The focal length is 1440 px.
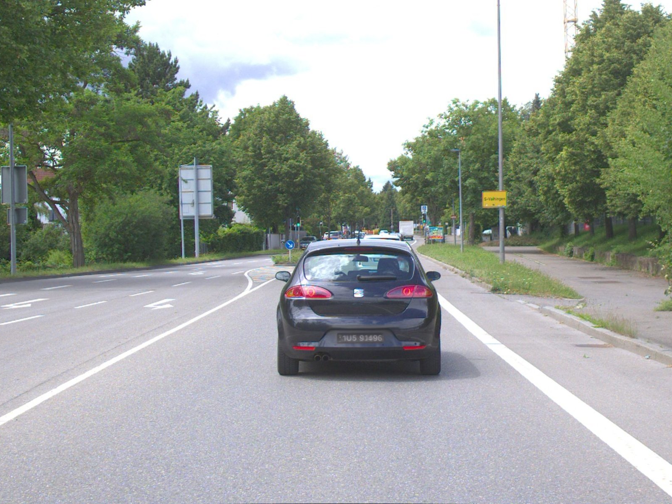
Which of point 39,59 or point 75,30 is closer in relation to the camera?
point 39,59

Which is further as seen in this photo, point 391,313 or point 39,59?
point 39,59

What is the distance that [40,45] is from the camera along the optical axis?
4441 centimetres

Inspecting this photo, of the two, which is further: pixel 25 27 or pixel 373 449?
pixel 25 27

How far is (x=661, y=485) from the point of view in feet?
28.5

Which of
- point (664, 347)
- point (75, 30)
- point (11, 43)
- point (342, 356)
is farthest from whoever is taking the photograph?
point (75, 30)

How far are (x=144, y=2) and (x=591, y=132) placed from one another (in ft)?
72.2

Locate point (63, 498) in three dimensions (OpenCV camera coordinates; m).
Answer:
(-1.59, 1.43, 8.37)

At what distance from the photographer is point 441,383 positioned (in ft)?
47.9

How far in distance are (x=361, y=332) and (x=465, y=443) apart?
351cm

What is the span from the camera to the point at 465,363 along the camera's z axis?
676 inches

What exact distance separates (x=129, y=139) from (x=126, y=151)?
2457 mm

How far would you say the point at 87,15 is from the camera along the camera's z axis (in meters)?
49.2

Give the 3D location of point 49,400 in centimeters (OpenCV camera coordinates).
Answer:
(-266, 137, 1337)

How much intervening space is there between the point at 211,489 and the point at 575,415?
14.3ft

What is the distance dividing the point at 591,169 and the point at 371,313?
50.2 m

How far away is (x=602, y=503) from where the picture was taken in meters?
8.14

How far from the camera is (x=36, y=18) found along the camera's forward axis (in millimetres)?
42986

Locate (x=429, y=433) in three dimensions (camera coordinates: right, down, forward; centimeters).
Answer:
(74, 141, 1129)

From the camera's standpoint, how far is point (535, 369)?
1638 centimetres

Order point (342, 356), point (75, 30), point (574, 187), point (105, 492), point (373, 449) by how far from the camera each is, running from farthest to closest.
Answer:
1. point (574, 187)
2. point (75, 30)
3. point (342, 356)
4. point (373, 449)
5. point (105, 492)

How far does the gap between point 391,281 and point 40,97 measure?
34.7 metres

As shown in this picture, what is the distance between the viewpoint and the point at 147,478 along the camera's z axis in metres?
9.19
